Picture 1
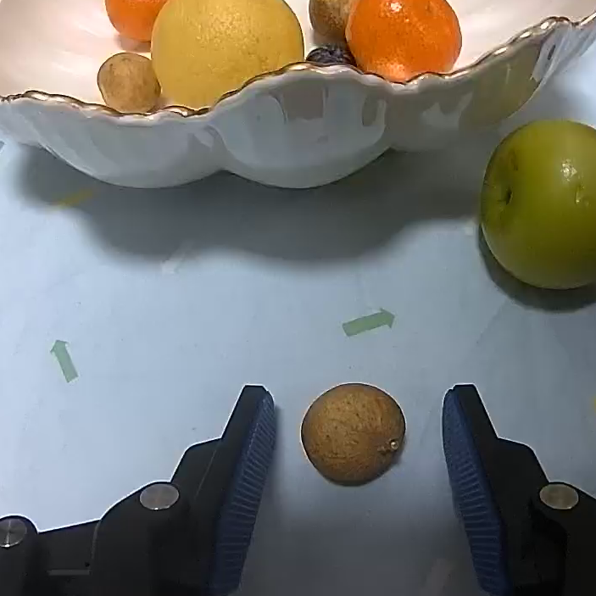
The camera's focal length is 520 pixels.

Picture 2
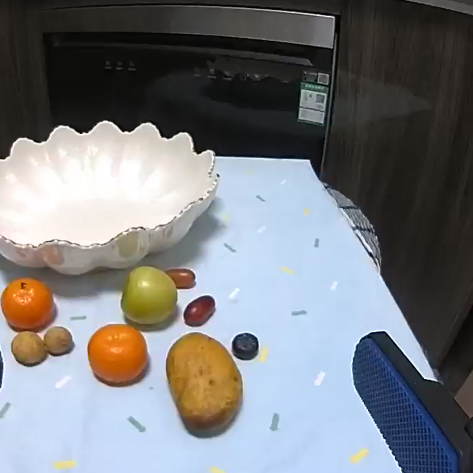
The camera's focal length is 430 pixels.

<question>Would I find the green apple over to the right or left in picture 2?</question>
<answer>Left.</answer>
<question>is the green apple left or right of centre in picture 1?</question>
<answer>Right.</answer>
